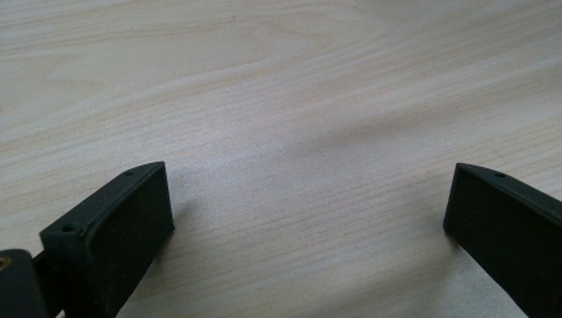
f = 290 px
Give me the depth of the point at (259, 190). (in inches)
4.1
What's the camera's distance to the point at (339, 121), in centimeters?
11.6
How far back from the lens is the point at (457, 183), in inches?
2.9
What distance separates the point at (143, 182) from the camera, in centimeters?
7.4
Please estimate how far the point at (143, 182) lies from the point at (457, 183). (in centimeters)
8.1
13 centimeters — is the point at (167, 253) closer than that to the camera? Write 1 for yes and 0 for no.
1
